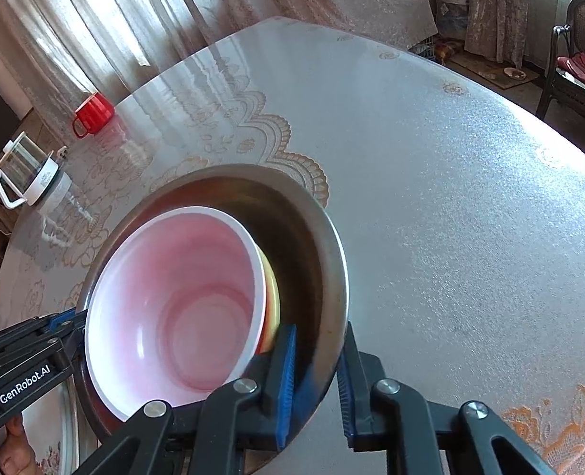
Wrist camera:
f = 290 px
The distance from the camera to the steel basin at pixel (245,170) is 16 cm.
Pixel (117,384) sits 13 cm from the camera.
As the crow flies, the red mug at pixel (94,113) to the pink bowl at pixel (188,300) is 68 cm.
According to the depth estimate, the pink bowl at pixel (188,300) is 17 cm from the camera.
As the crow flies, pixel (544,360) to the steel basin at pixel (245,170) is 20 cm.
